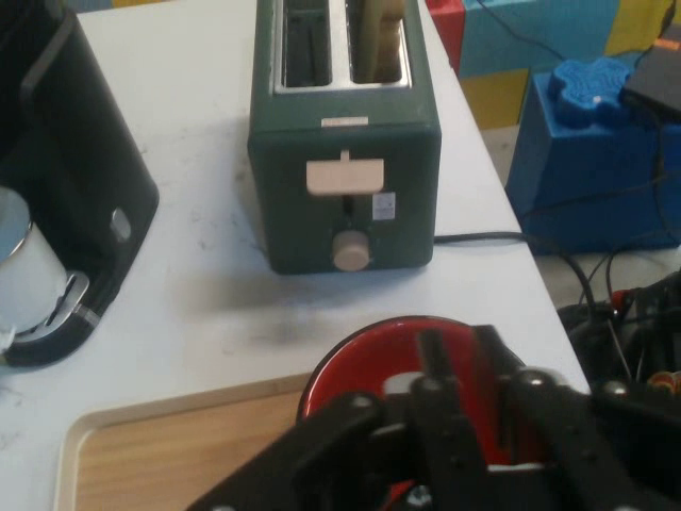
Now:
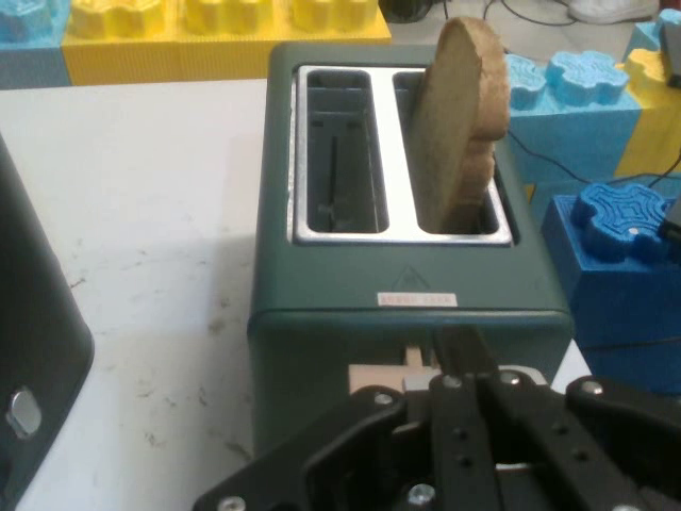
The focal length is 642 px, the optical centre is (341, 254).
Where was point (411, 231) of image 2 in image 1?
[345, 83]
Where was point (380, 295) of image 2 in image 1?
[323, 120]
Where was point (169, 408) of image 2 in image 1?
[212, 227]
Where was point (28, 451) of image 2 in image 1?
[125, 250]
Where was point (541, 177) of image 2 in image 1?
[533, 60]
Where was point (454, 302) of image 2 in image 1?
[367, 122]
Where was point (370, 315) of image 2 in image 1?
[317, 133]
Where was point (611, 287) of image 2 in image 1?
[579, 150]
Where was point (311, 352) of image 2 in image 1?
[286, 158]
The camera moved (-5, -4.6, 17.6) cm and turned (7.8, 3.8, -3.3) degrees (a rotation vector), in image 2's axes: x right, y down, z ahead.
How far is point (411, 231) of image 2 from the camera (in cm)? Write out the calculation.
In image 1: (345, 83)
Lens distortion: small
Without the rotation = (345, 83) rotated by (-7.8, -3.8, 3.3) degrees = (310, 173)
Parallax in x = 310 - 411 = -101 px
Pixels from centre = 310 - 341 = -31 px
Depth = (focal length * move right - pixels from centre * move ahead) / parallax = (642 * (-5) - (-31) * 17.6) / (-101) = (-3210 - (-545.6)) / (-101) = -2664.4 / (-101) = 26.4 cm
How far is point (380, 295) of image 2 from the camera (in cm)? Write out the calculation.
In image 1: (323, 120)
Lens distortion: small
Without the rotation = (323, 120) rotated by (-7.8, -3.8, 3.3) degrees = (286, 207)
Parallax in x = 286 - 380 = -94 px
Pixels from centre = 286 - 341 = -55 px
Depth = (focal length * move right - pixels from centre * move ahead) / parallax = (642 * (-5) - (-55) * 17.6) / (-94) = (-3210 - (-968)) / (-94) = -2242 / (-94) = 23.9 cm
